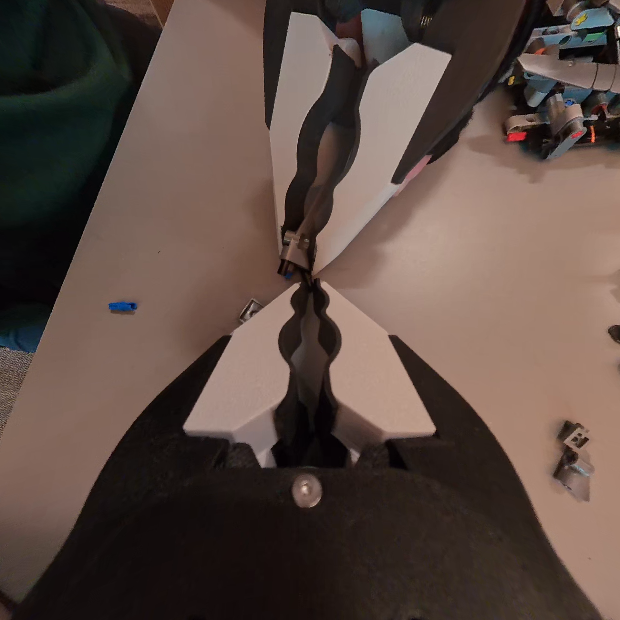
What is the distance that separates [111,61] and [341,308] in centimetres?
24.7

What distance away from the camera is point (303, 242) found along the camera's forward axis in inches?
5.42

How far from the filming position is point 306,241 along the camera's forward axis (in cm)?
13.9

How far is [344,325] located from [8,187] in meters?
0.202

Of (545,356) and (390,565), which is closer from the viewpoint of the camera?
(390,565)

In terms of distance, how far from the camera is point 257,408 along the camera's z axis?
69mm

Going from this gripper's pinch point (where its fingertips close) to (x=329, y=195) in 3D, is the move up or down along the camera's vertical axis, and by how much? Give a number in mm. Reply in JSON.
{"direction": "up", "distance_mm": 56}

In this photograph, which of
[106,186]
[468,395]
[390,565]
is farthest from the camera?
[106,186]

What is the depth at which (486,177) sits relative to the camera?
16.4cm

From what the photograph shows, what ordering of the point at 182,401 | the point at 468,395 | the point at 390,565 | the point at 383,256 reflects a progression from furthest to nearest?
the point at 383,256, the point at 468,395, the point at 182,401, the point at 390,565

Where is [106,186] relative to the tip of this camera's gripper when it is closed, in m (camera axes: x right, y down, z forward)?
(-0.144, -0.072, 0.031)

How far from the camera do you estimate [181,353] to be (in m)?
0.152

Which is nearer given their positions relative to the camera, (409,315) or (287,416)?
(287,416)

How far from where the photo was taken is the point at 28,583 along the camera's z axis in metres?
0.128

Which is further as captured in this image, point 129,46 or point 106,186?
point 129,46

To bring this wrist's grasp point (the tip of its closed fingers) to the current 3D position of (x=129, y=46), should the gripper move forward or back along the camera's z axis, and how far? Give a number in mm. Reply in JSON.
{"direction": "forward", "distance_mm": 69}

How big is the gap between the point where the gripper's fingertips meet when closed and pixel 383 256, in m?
0.048

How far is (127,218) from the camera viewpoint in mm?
176

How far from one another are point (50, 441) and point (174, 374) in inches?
2.97

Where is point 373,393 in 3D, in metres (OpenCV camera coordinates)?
(0.018, 0.023, 0.073)

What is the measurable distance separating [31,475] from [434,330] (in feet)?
0.764

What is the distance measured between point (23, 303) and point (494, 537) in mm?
296

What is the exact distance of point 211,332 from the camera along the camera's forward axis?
15.4cm

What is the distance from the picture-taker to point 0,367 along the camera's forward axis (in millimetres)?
932

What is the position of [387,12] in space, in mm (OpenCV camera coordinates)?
(29, -110, 96)

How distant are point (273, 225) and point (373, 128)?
0.271 feet

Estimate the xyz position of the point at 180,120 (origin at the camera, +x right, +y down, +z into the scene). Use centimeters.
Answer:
(-9.6, -14.1, 19.3)
